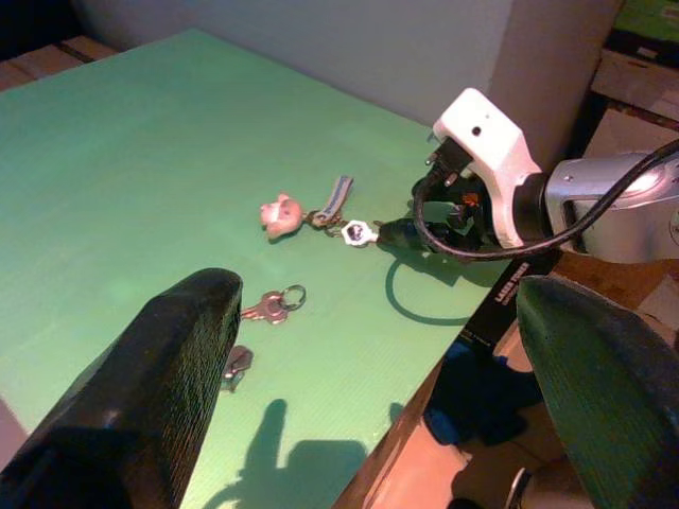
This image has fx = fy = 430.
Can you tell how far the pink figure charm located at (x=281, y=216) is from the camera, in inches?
14.5 in
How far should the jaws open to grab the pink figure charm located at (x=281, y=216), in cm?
3.7 cm
